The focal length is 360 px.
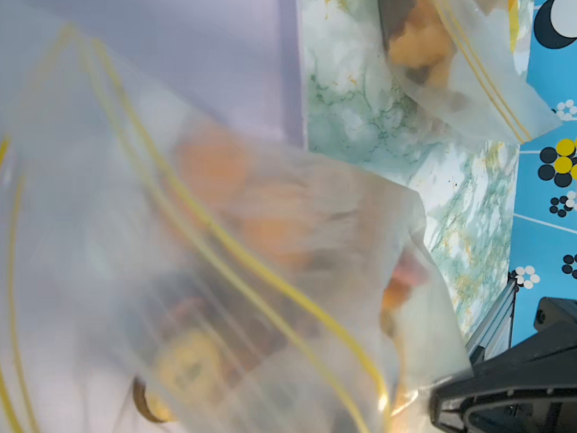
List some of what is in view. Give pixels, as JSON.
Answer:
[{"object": "cookies", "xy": [216, 169]}]

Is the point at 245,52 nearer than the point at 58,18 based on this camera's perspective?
No

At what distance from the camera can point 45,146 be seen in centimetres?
12.5

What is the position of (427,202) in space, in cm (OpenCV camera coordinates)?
(13.6, -1.3, 33.4)

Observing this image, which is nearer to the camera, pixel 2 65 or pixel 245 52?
pixel 2 65

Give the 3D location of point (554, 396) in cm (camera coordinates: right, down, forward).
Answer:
(10.9, 6.9, 13.2)

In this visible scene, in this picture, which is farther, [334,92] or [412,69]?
[412,69]

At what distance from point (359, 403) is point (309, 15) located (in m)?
0.177

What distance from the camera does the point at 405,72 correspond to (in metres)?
0.245

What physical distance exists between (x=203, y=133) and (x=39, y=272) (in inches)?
2.84

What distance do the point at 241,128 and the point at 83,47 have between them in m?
0.063

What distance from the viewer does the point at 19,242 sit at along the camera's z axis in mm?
125

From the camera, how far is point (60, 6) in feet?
0.403

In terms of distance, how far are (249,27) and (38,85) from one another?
8.5cm

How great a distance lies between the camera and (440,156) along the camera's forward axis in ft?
1.115

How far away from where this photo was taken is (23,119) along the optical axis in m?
0.121

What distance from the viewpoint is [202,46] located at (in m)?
0.155

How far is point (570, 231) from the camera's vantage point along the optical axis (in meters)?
0.588
